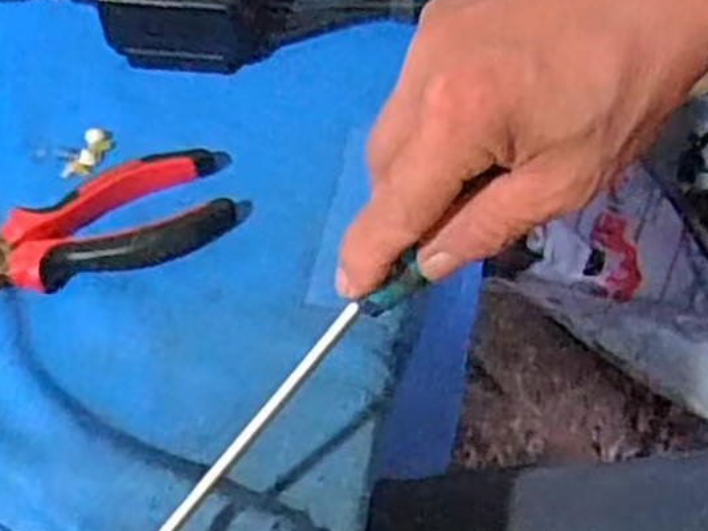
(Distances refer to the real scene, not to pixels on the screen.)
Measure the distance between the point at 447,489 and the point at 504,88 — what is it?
333mm

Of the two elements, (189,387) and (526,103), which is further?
(189,387)

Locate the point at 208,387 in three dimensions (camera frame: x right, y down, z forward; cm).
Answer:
(-6.4, 5.4, 44.2)

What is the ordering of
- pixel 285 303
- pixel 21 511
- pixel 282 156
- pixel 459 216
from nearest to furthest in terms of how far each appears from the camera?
pixel 459 216 < pixel 21 511 < pixel 285 303 < pixel 282 156

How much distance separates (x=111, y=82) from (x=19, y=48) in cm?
6.1

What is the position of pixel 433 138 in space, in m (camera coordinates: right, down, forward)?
(0.023, -0.037, 0.290)

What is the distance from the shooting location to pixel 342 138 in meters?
0.530

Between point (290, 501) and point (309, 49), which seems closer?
point (290, 501)

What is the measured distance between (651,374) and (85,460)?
723mm

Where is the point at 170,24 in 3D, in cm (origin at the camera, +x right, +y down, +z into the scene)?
(-9.7, -12.8, 53.9)

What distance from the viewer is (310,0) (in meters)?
0.556

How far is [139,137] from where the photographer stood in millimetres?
537

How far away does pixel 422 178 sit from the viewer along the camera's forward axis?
0.297 meters

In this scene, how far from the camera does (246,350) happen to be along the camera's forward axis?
0.452 m

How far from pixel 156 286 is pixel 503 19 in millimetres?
244

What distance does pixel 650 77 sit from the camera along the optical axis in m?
0.288

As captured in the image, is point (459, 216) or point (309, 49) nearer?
point (459, 216)

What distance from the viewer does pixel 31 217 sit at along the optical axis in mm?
481

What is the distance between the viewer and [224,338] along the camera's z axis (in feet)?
1.499

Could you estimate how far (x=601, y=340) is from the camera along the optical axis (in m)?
1.010

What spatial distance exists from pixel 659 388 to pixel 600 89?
779mm

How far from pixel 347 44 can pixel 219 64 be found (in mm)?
72

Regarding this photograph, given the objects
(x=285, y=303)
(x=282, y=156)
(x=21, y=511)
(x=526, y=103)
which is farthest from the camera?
(x=282, y=156)
